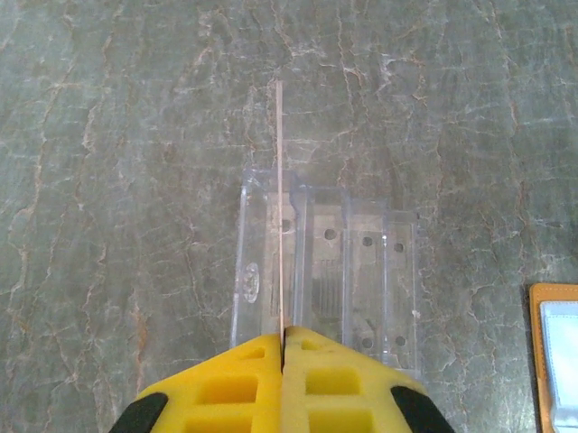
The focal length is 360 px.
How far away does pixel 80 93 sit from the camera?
29.4 centimetres

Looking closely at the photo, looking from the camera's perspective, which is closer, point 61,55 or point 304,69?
point 304,69

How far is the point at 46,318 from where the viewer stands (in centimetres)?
25.4

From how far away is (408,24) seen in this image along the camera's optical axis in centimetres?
28.3

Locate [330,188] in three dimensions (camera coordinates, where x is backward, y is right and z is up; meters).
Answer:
(-0.258, 0.034, 0.021)

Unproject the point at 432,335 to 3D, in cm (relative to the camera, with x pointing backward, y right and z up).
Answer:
(-23.1, 9.6, -7.7)

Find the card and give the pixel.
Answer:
[280,208]

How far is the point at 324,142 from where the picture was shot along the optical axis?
10.50 inches

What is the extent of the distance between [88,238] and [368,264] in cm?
20.6

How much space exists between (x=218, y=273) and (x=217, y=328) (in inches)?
1.47

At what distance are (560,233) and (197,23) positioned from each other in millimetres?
321

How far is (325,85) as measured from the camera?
10.91 inches

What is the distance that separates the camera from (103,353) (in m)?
0.245

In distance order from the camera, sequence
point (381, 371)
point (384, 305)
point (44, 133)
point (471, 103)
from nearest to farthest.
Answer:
point (381, 371) → point (384, 305) → point (471, 103) → point (44, 133)

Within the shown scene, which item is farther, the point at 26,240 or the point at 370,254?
the point at 26,240

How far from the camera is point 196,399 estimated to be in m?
0.061

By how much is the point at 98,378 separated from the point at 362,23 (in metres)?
0.332

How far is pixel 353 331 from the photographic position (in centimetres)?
23.5
